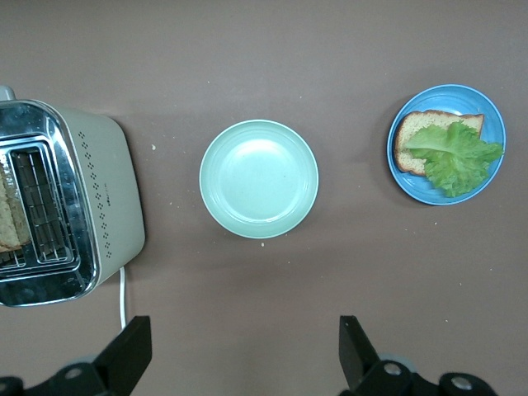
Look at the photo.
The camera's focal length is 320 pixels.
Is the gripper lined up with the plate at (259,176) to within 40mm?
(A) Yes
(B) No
B
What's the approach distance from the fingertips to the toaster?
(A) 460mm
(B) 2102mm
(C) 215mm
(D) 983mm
C
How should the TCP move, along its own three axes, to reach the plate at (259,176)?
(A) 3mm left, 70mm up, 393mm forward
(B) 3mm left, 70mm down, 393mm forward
A
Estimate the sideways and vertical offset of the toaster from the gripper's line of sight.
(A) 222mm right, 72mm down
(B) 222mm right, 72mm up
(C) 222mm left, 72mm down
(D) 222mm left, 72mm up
D
